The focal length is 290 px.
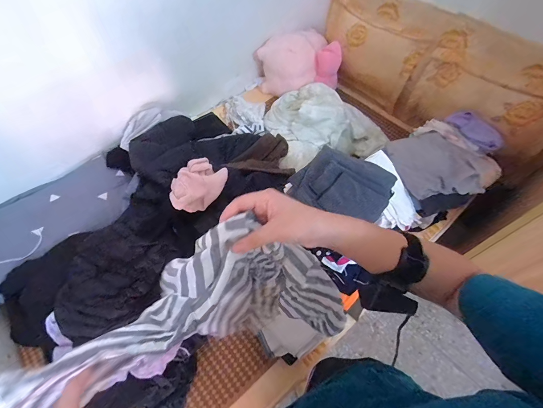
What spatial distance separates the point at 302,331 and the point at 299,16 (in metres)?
1.502

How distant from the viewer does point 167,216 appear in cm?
97.1

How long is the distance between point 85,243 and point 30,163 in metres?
0.874

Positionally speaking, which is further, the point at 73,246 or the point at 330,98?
the point at 330,98

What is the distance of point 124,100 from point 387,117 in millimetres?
1377

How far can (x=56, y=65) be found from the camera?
1291mm

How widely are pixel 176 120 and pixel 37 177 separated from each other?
887 millimetres

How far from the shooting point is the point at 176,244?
0.933 metres

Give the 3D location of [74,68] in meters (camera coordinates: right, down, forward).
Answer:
(-0.953, -0.655, 1.328)

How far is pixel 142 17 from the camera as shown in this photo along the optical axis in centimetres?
132.6

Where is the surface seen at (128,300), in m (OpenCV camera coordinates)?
(-0.416, 0.279, 0.818)

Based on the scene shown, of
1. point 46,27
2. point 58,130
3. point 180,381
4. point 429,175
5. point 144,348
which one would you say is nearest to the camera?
point 144,348

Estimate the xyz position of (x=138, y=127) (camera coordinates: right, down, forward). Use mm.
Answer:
(-566, -325, 1187)

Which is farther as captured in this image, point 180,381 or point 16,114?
point 16,114

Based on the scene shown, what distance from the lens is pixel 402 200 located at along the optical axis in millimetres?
1027

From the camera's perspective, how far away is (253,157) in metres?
1.178

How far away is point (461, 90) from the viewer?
119.6 centimetres

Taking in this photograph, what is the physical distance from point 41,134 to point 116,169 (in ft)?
1.909

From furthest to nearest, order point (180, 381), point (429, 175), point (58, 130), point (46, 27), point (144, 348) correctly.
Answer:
point (58, 130) → point (46, 27) → point (429, 175) → point (180, 381) → point (144, 348)

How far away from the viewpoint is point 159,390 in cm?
82.5

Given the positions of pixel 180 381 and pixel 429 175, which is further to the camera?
pixel 429 175

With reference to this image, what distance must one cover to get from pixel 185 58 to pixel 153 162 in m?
0.737

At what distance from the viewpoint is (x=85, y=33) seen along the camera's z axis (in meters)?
1.258
